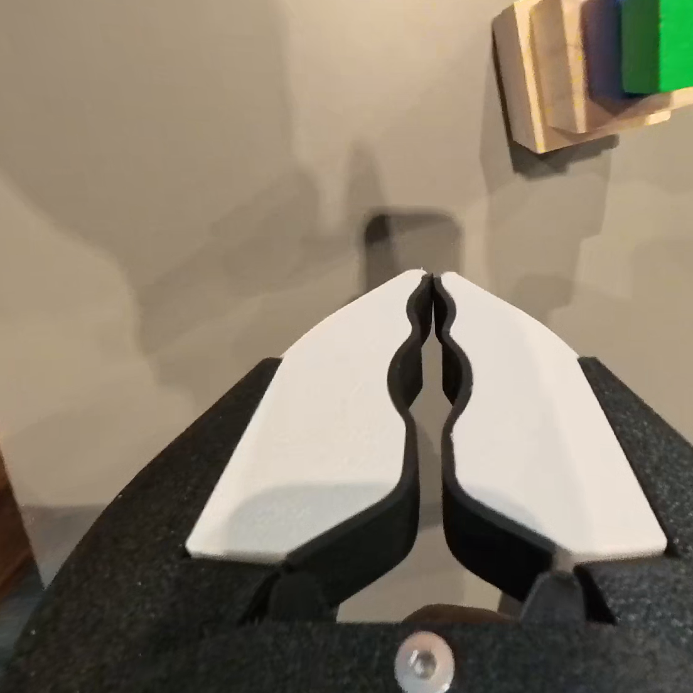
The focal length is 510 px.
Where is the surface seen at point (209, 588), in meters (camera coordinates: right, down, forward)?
(-0.015, 0.028, 0.067)

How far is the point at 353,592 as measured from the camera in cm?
8.1

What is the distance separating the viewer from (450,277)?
12.2 cm

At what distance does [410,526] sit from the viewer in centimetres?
8.2

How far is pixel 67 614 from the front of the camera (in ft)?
0.220

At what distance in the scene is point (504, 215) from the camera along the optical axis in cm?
23.2

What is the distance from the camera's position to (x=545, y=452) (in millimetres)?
74

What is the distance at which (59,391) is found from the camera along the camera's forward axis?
309mm

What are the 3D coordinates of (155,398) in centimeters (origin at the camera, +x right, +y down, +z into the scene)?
(-9.7, 2.6, 30.5)

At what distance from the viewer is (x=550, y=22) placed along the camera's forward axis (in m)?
0.133

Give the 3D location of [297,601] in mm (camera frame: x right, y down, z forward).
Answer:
(-4, 29, 62)

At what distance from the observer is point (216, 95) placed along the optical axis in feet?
0.741
